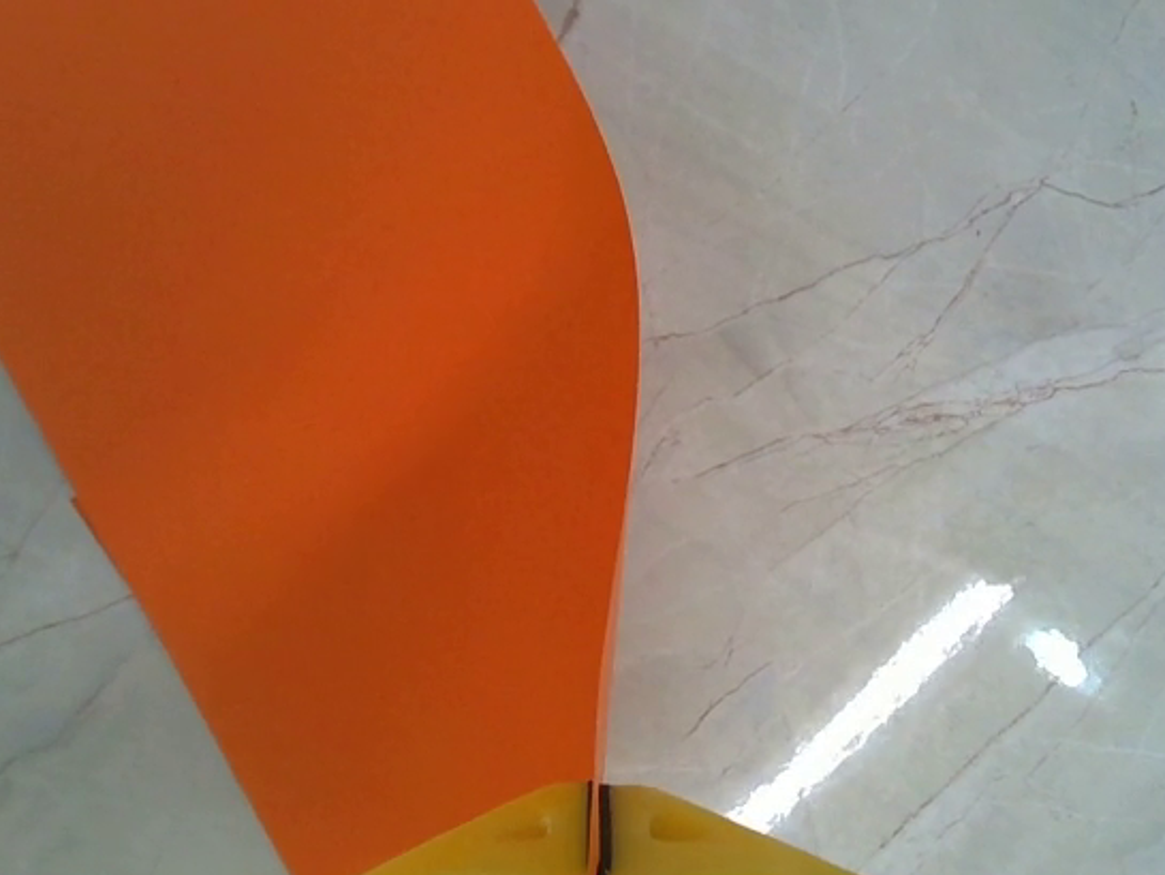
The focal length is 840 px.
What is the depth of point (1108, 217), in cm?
15.3
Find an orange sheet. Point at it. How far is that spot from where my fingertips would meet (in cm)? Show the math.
Where the fingertips would meet: at (602, 834), depth ≈ 9.3 cm
Orange sheet: at (291, 257), depth ≈ 13.2 cm
Forward = object depth − fingertip depth = 13.2 − 9.3 = 3.9 cm
Right of the fingertips ≈ -4.9 cm
Down from the fingertips ≈ -7.6 cm
Distance = √(forward² + right² + down²) = √(3.9² + (-4.9)² + (-7.6)²) = 9.8 cm
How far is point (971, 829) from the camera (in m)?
0.146
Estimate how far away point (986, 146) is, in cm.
15.0
